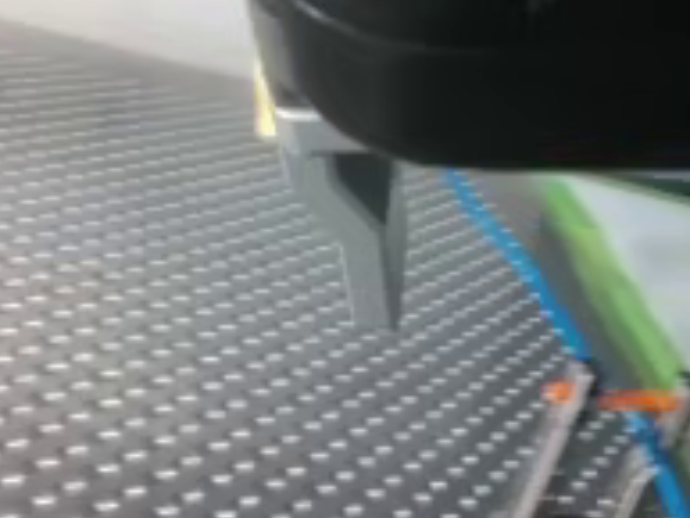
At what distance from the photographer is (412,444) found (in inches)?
18.48

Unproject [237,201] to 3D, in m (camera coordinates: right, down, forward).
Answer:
(-0.061, -0.033, 0.642)

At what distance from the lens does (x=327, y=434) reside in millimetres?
460

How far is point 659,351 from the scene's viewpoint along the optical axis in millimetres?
621

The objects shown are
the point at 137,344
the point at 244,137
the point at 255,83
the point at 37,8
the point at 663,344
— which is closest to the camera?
the point at 137,344

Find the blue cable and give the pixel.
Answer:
[527, 273]

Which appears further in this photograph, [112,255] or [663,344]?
[663,344]

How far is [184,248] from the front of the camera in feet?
1.882

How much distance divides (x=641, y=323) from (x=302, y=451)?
0.940 feet

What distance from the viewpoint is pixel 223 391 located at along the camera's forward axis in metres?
0.469

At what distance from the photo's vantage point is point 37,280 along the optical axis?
0.508 m

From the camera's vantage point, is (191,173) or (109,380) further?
(191,173)

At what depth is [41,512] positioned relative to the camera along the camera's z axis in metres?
0.380

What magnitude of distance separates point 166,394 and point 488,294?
23.2 centimetres

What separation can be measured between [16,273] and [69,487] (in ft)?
0.468

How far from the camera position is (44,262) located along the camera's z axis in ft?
1.720

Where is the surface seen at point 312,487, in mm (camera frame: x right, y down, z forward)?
(-12, 89, 428)

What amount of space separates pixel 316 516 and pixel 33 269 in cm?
18.7

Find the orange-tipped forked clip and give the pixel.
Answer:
(616, 398)
